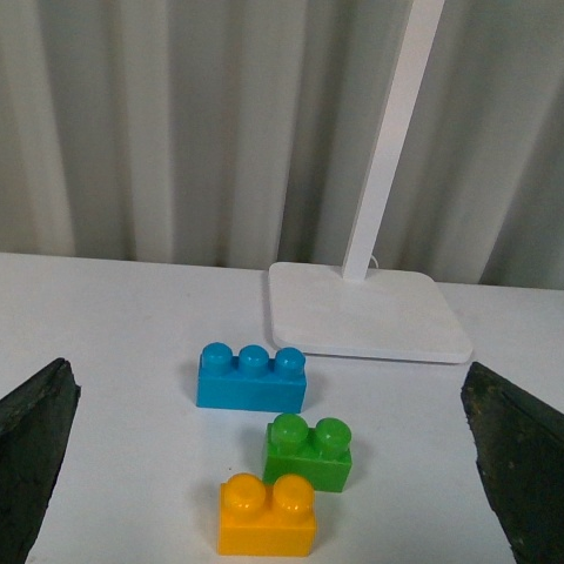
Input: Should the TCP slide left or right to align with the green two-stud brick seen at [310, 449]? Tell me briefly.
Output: It's right for the green two-stud brick seen at [310, 449].
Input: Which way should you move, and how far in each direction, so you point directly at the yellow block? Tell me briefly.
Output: Shift it 2.1 centimetres to the right and 21.0 centimetres down.
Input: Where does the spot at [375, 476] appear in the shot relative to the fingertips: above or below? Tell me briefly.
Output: The spot at [375, 476] appears below the fingertips in the shot.
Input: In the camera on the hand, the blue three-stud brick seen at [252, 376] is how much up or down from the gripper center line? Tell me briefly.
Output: Move 20.2 centimetres down.
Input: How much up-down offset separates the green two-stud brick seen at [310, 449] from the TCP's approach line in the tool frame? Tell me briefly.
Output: That's 21.1 centimetres down, gripper frame.
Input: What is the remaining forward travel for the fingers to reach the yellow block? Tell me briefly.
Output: Estimated 10.9 centimetres.
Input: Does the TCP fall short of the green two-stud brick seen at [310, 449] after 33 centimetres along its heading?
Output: no
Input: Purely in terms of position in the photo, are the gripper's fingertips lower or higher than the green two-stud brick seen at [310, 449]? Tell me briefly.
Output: The gripper's fingertips are higher in the photo.
